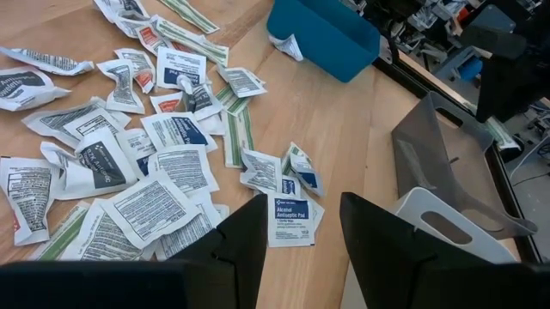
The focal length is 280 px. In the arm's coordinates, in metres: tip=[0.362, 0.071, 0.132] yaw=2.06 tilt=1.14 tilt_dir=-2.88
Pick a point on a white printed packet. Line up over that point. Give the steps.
White printed packet: pixel (117, 69)
Spot straight below the gripper: (210, 292)
Error right in the picture ≈ -0.125 m
Error up in the picture ≈ 0.175 m
Picture right, in the arm's axes = (cos(yaw), sin(yaw)) = (cos(2.06), sin(2.06)) = (-0.470, 0.883)
Picture up, in the arm's axes = (-sin(yaw), cos(yaw)) = (-0.883, -0.470)
Move = error right · picture right + error up · picture up = -0.125 · (-0.470, 0.883) + 0.175 · (-0.883, -0.470) = (-0.096, -0.193) m
Target = tip + move = (0.362, 0.071) + (-0.096, -0.193) = (0.266, -0.122) m
Length of the move = √((-0.096)² + (-0.193)²) = 0.216 m
Lined up before moving (within 0.02 m)? 0.216 ≥ 0.02, so no
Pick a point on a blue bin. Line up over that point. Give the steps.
Blue bin: pixel (337, 37)
Spot straight below the gripper: (210, 292)
Error right in the picture ≈ 0.115 m
Error up in the picture ≈ 0.357 m
Picture right, in the arm's axes = (cos(yaw), sin(yaw)) = (cos(2.06), sin(2.06)) = (-0.470, 0.883)
Picture up, in the arm's axes = (-sin(yaw), cos(yaw)) = (-0.883, -0.470)
Move = error right · picture right + error up · picture up = 0.115 · (-0.470, 0.883) + 0.357 · (-0.883, -0.470) = (-0.369, -0.066) m
Target = tip + move = (0.362, 0.071) + (-0.369, -0.066) = (-0.007, 0.005) m
Length of the move = √((-0.369)² + (-0.066)²) = 0.375 m
Lined up before moving (within 0.02 m)? 0.375 ≥ 0.02, so no
